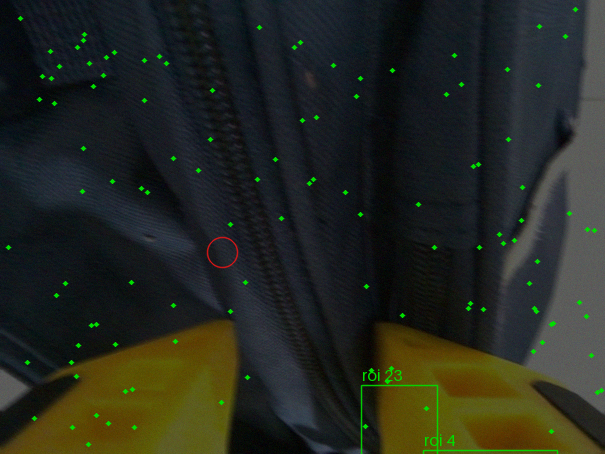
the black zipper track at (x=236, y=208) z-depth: 7.1 cm
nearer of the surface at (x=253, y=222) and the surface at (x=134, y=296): the surface at (x=253, y=222)
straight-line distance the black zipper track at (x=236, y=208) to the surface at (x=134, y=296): 5.5 cm
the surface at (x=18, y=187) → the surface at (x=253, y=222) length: 5.7 cm
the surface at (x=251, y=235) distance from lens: 7.3 cm
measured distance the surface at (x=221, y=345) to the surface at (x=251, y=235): 2.6 cm
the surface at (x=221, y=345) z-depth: 7.9 cm
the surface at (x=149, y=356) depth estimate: 7.1 cm
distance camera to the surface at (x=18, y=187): 8.3 cm
